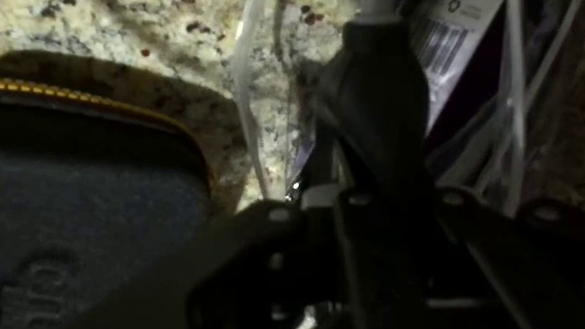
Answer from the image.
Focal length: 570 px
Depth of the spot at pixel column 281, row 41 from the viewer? 9.2 in.
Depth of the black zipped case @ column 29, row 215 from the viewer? 6.6 in.
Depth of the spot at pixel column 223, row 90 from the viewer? 9.2 in.
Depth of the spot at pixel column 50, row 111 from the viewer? 6.8 in.
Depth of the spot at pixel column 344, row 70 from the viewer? 5.6 in.
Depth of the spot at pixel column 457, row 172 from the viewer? 9.0 in.
